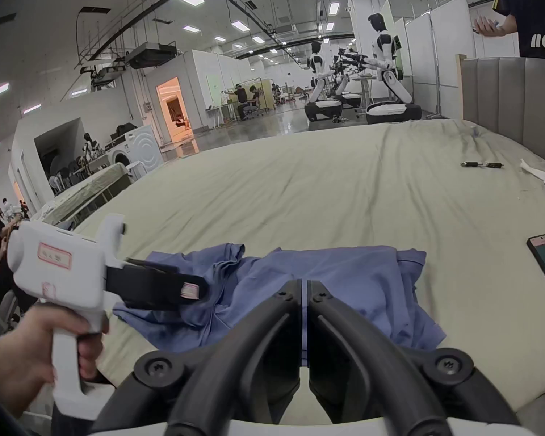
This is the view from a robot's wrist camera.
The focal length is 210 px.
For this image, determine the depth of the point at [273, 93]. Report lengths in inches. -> ~255.5in
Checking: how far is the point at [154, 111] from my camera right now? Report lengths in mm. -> ~6534mm
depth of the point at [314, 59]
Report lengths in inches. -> ~112.7in
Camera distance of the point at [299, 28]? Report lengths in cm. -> ~573.7cm
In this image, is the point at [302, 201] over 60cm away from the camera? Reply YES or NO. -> NO
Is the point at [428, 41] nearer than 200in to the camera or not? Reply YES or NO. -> YES
